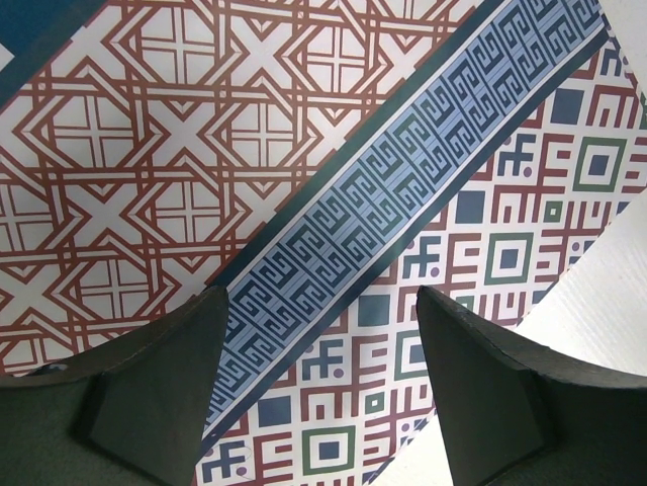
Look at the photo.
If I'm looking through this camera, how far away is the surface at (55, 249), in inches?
I'd estimate 5.2 inches.
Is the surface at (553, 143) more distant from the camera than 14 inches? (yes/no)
No.
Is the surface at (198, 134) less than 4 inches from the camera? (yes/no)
No.
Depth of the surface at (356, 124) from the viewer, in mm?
The depth is 150 millimetres.
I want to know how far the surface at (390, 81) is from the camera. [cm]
Roughly 14.9 centimetres from the viewpoint.
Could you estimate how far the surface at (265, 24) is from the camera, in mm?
132 millimetres.
